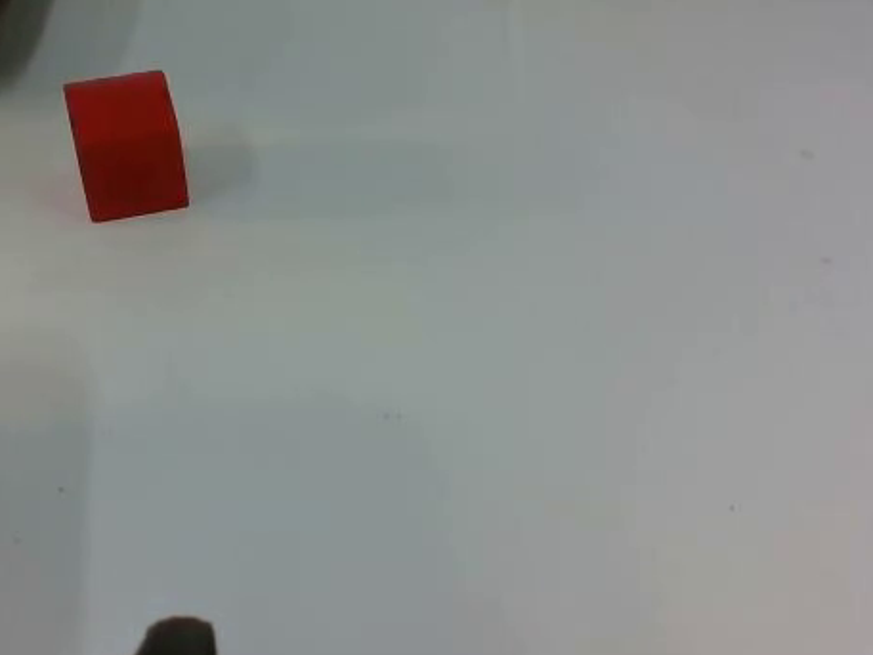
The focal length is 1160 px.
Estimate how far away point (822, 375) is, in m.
0.49
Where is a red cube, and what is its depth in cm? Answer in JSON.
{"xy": [123, 117], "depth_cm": 53.5}
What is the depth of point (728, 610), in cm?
41.9
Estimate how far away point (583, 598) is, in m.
0.42
